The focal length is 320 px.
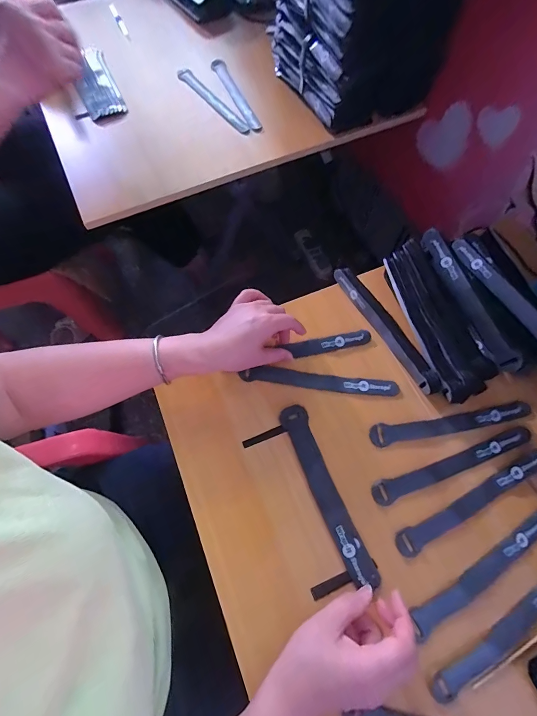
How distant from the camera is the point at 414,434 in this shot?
15.14 inches

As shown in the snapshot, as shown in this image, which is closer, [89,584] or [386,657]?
[89,584]

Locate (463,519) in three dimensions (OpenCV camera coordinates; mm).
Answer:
(211, 174, 351)

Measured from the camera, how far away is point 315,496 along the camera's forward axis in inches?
14.37

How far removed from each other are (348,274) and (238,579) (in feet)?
1.29

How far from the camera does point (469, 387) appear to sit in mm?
382

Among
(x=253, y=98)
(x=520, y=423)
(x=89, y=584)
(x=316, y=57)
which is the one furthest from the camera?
(x=253, y=98)

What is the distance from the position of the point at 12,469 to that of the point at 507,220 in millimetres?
715

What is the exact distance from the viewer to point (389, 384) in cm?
40.7

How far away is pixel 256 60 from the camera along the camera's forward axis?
2.041 feet

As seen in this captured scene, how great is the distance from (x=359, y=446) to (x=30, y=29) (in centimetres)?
70.4

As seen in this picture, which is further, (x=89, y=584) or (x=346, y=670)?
(x=346, y=670)

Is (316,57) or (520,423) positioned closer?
(520,423)

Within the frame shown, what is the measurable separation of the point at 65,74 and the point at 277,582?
0.72 m

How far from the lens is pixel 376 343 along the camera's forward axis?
429 millimetres

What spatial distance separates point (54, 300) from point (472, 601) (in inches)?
37.09

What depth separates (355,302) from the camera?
447 millimetres

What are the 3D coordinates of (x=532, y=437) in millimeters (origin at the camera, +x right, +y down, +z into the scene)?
(314, 95, 385)

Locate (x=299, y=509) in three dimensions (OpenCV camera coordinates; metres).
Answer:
(0.035, 0.170, 0.364)

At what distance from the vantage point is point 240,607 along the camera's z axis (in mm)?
325

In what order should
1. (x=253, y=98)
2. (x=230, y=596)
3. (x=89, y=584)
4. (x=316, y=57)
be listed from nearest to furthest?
(x=89, y=584) < (x=230, y=596) < (x=316, y=57) < (x=253, y=98)

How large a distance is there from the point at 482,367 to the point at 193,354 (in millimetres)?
338

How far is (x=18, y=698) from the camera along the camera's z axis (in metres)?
0.15
